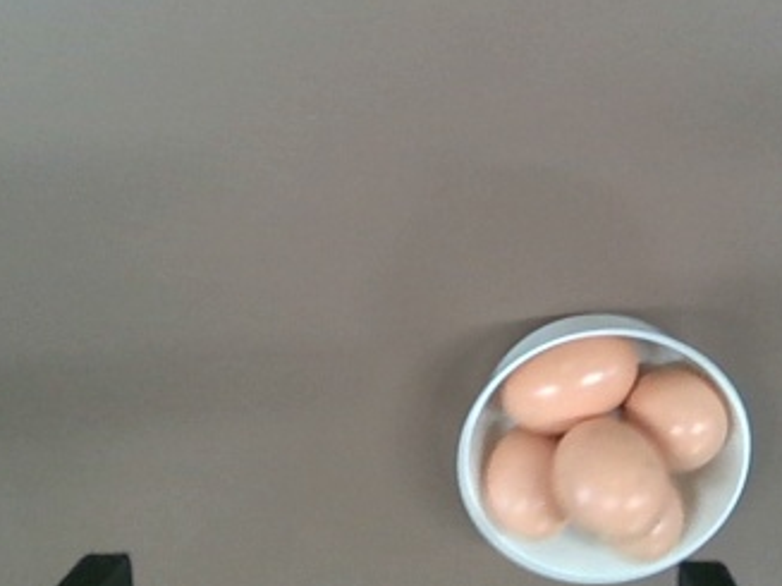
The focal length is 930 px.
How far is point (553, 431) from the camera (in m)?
0.39
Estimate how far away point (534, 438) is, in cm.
39.3
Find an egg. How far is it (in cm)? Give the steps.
Position in the image: (577, 381)
Opposite edges: (506, 410), (637, 356)
Span in pixels = √((637 − 506)² + (410 − 356)²) = 142 px
True span ≈ 5.9 cm
Distance from the camera = focal length × true span / span in pixels = 930 × 5.9 / 142 = 38.6 cm
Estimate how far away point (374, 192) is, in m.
0.39
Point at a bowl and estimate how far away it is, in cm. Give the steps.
Position in the image: (572, 556)
Opposite edges: (528, 568), (679, 341)
Span in pixels = √((679 − 528)² + (568 − 341)²) = 273 px
True span ≈ 11.7 cm
Distance from the camera = focal length × true span / span in pixels = 930 × 11.7 / 273 = 39.9 cm
